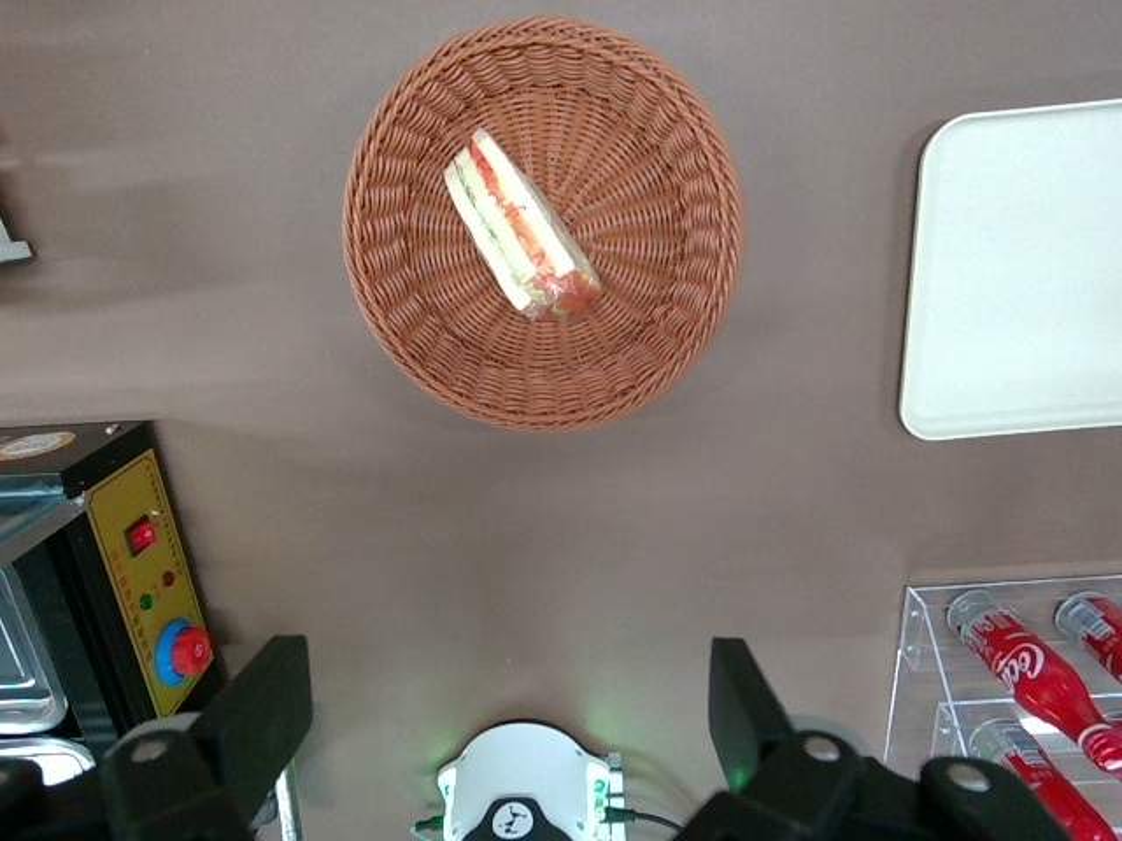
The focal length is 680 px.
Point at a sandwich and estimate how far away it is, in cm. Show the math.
Position in the image: (523, 230)
Endpoints: (480, 252), (548, 205)
Size in pixels = sqrt((548 - 480)^2 + (252 - 205)^2) = 83 px
Real size: about 5.5 cm
Distance = focal length * real size / size in pixels = 680 * 5.5 / 83 = 45.1 cm
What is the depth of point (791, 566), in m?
0.657
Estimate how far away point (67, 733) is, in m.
0.569
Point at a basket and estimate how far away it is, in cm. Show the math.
Position in the image: (421, 335)
Endpoints: (344, 224), (742, 224)
Size in pixels = 742 - 344 = 398 px
Real size: about 28.9 cm
Distance = focal length * real size / size in pixels = 680 * 28.9 / 398 = 49.4 cm
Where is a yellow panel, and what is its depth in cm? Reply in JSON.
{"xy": [142, 559], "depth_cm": 58.5}
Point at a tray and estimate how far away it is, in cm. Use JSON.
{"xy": [1015, 263], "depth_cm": 55.2}
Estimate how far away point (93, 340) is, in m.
0.583
